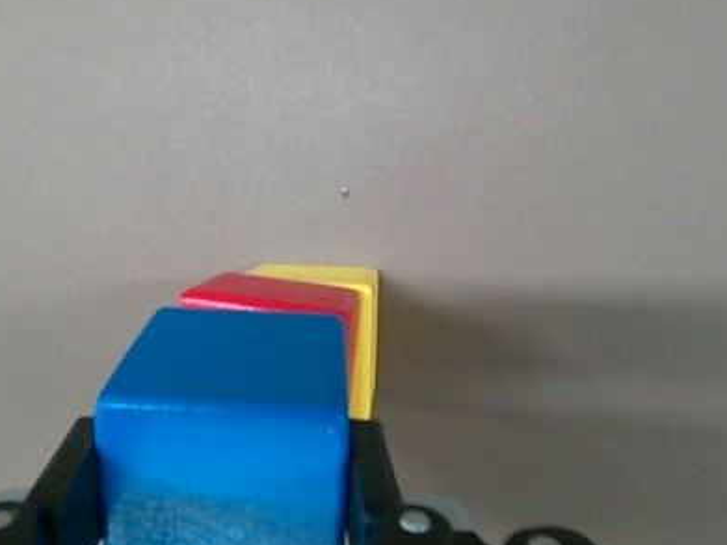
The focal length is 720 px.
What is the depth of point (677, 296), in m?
0.27
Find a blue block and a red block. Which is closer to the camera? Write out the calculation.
Blue block: at (224, 484), depth ≈ 14.1 cm
Red block: at (272, 292), depth ≈ 21.3 cm
Depths: 14.1 < 21.3
Closer to the camera: blue block
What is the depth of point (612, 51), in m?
0.27
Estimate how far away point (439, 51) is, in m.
0.28
